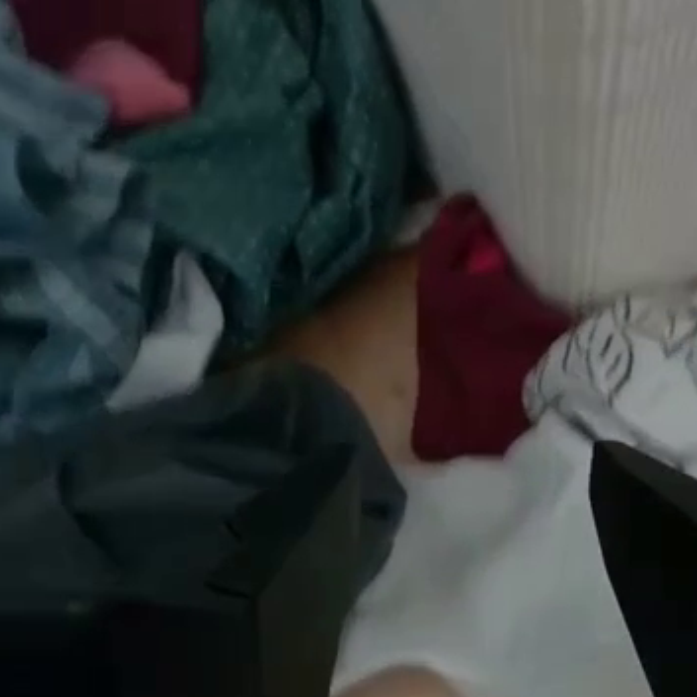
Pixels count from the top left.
Question: Which side edge of the image, right or left, would the white garment at pixel column 484, row 609 reach first if pushed sideways along the shortest route out?
Answer: Right

Question: If the robot turns its camera a little to the right, does the white garment at pixel column 484, row 609 move toward the middle of the view?
Answer: Yes

